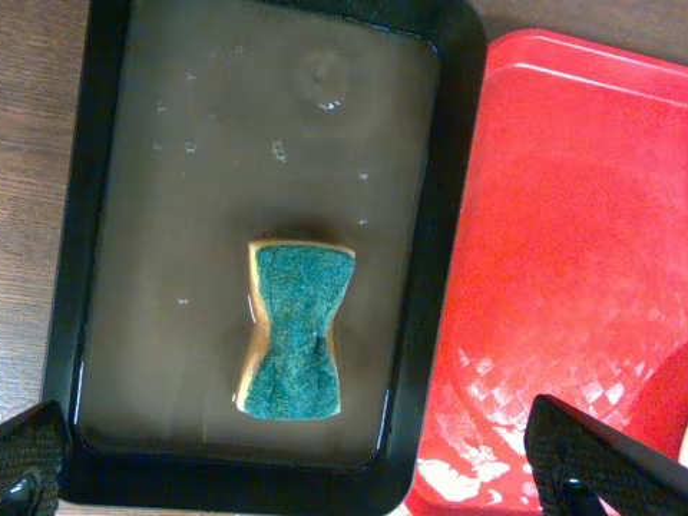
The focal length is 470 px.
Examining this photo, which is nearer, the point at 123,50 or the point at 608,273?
the point at 123,50

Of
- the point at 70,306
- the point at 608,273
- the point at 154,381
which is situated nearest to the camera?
the point at 70,306

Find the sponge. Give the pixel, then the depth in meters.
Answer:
(297, 330), 0.242 meters

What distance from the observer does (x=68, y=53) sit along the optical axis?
0.22 metres

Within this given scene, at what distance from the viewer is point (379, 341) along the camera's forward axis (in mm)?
273

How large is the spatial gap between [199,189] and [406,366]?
15.1cm

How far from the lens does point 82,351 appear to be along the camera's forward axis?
0.753 ft

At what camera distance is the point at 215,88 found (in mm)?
240

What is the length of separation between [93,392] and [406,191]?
0.20 meters

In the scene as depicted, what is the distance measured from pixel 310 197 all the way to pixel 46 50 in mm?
152

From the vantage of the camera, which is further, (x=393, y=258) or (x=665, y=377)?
(x=665, y=377)

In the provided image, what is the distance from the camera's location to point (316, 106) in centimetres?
25.5

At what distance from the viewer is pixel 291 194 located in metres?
0.26

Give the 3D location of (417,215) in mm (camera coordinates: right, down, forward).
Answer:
(42, -24, 274)

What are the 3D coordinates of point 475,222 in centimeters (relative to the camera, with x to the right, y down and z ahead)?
(7.7, -2.1, 28.4)

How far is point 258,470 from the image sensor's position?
25.8cm

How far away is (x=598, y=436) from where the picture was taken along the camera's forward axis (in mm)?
78

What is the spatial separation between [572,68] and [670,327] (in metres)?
0.18
